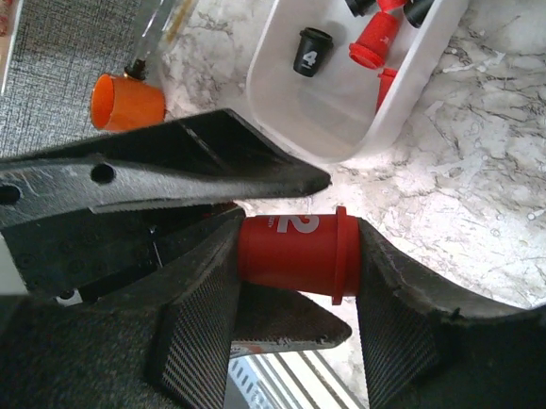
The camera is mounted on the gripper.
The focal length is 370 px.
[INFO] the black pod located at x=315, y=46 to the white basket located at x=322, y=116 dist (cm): 6.9
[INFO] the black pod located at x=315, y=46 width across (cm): 2.8
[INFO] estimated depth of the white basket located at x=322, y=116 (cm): 38.6
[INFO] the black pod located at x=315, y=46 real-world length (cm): 4.6
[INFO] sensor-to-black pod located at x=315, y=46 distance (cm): 36.3
